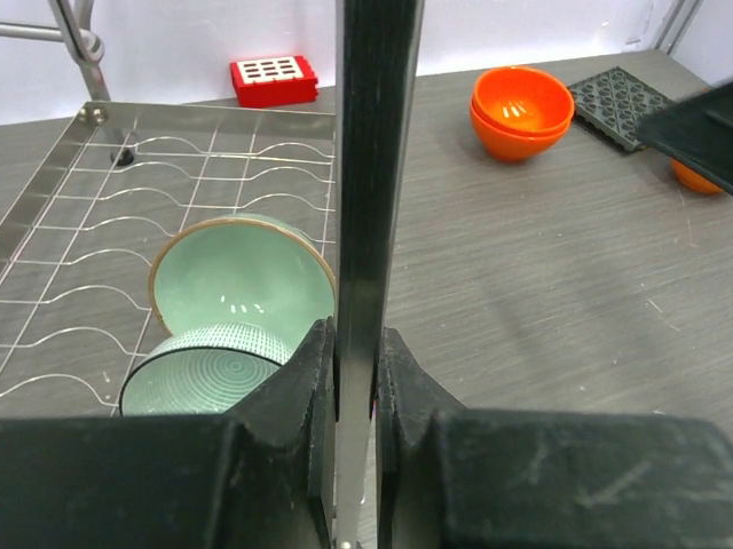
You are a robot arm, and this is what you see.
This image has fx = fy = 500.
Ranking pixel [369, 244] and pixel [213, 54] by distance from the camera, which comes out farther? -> pixel [213, 54]
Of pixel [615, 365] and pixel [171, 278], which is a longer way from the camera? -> pixel [615, 365]
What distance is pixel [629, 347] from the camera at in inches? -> 16.9 in
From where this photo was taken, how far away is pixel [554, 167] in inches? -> 23.0 in
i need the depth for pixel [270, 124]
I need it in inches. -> 23.5 in
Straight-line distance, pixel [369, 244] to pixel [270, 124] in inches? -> 21.7 in
